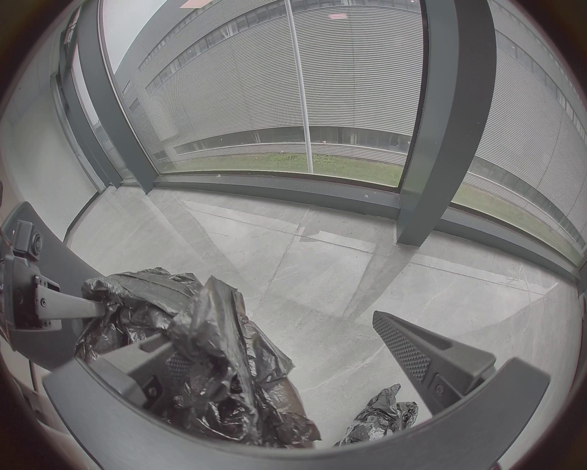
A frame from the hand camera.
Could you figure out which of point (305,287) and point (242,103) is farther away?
point (242,103)
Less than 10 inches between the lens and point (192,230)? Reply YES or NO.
NO
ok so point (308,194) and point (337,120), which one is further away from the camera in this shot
point (308,194)
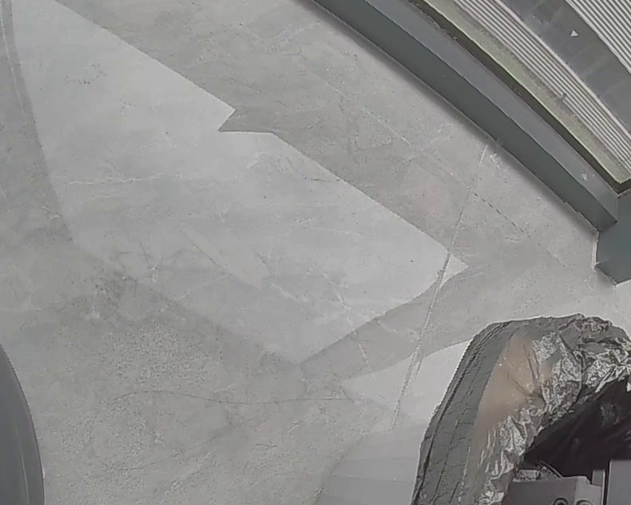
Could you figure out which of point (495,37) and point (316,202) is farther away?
point (495,37)
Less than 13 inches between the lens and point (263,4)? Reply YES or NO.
NO
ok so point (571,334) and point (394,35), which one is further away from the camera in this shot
point (394,35)
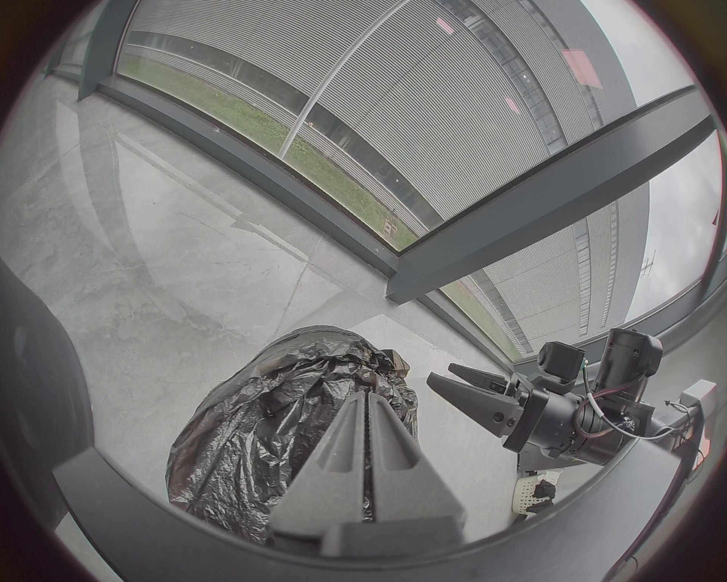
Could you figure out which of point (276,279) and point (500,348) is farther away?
point (500,348)
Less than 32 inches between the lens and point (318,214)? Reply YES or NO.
YES
